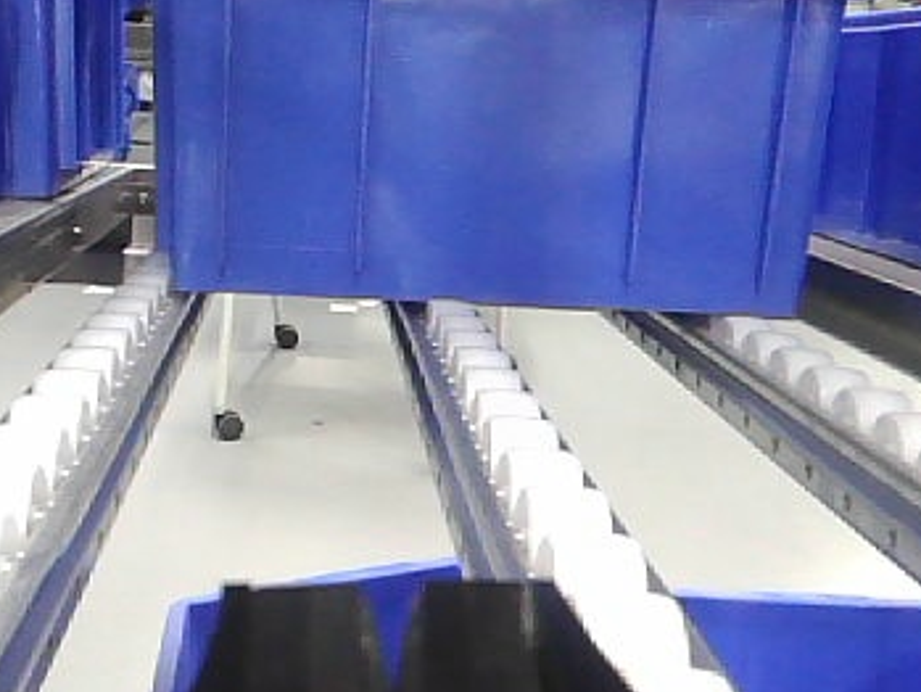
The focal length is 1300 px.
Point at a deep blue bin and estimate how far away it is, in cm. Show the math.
Position in the image: (484, 62)
Edge pixels: (157, 18), (837, 18)
Size in the image = 837 - 157 = 680 px
Physical size ≈ 32.5 cm
Distance from the camera = focal length * physical size / size in the image = 1300 * 32.5 / 680 = 62.1 cm
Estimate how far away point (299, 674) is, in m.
0.097
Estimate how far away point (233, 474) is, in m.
2.216
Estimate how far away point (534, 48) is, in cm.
61.9
